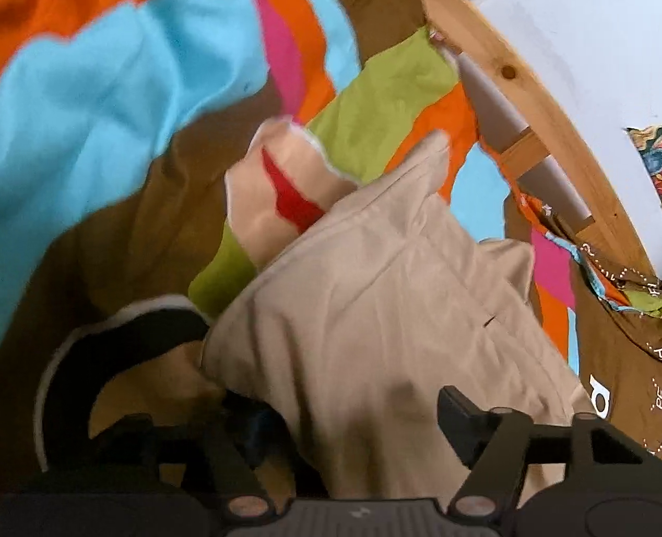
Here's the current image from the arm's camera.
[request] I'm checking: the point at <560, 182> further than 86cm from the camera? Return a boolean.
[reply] False
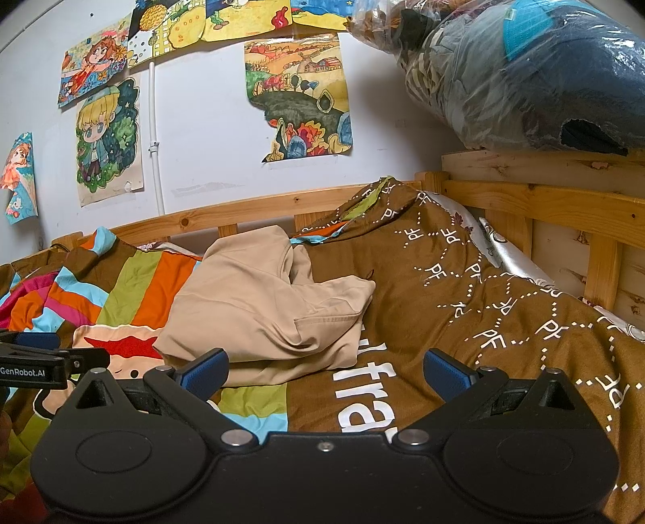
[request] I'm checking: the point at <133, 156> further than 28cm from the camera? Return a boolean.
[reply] True
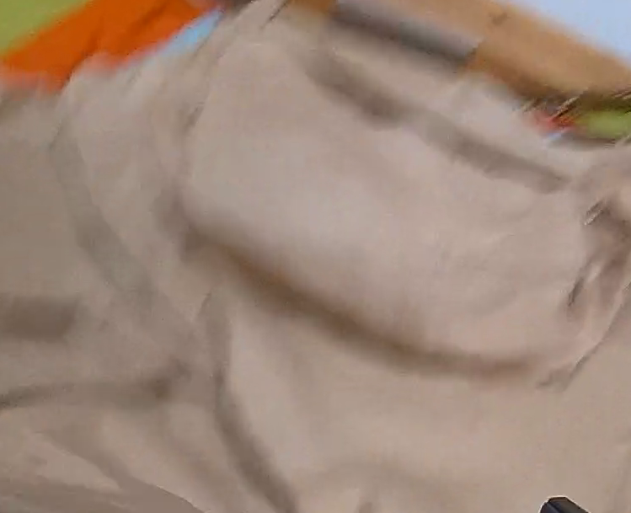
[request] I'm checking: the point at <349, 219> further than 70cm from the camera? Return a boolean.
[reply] False
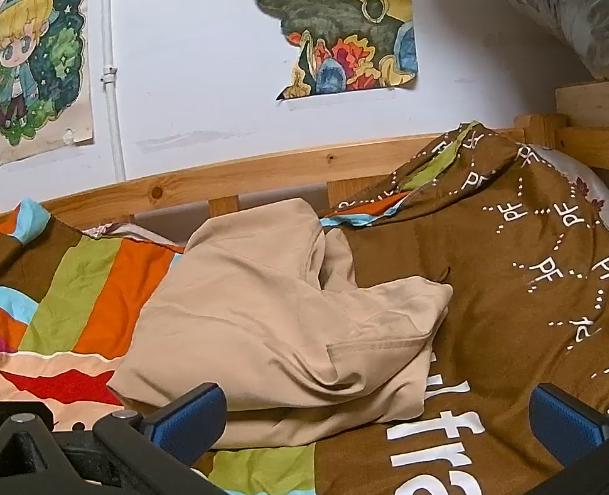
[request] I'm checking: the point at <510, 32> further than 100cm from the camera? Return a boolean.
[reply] False
